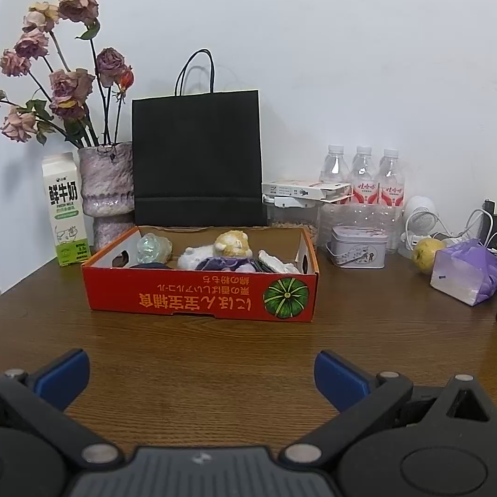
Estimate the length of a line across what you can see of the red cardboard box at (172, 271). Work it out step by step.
Real size ≈ 31.7 cm
Edges: (82, 270), (318, 275)
Size in pixels = √((318 − 82)² + (275 − 270)²) = 236 px
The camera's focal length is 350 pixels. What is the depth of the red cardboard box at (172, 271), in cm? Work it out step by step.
Depth = focal length × real size ÷ size in pixels = 350 × 31.7 ÷ 236 = 47.0 cm
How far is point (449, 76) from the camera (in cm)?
53.0
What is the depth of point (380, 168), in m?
0.64
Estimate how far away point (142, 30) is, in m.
0.63
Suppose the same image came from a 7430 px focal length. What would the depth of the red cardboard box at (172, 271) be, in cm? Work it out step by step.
Depth = focal length × real size ÷ size in pixels = 7430 × 31.7 ÷ 236 = 998.0 cm
